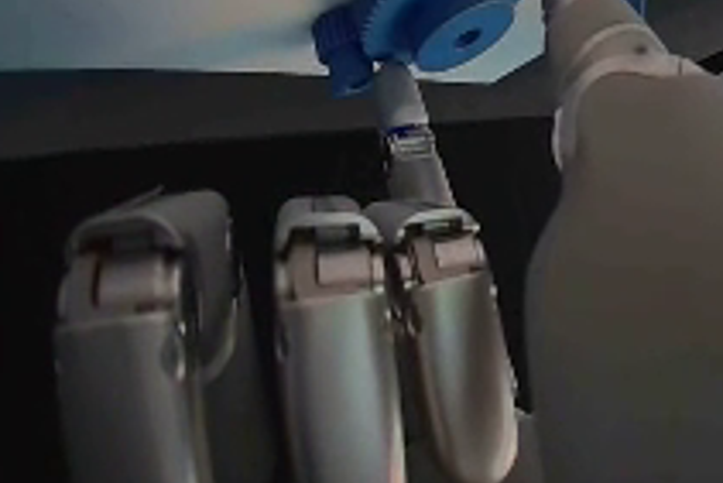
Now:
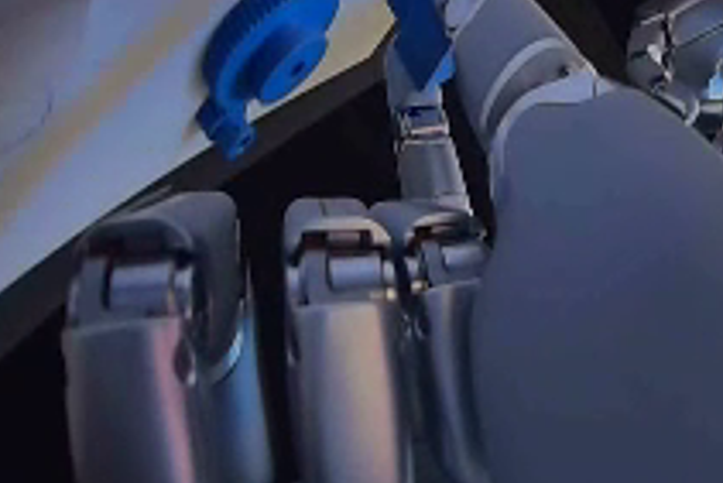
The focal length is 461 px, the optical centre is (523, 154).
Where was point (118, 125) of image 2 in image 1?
out of view
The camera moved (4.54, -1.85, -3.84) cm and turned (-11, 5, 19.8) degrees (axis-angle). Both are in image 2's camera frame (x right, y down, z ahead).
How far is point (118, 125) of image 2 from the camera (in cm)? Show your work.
Same point in image 1: out of view, so can't triangulate
Depth by eye: about 11.9 cm
